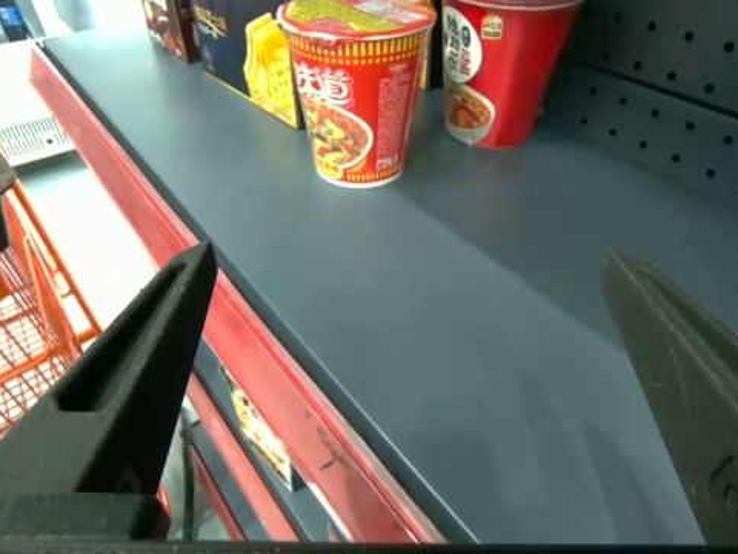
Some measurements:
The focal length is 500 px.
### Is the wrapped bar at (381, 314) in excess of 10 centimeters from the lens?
not found

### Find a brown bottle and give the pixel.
not in the image

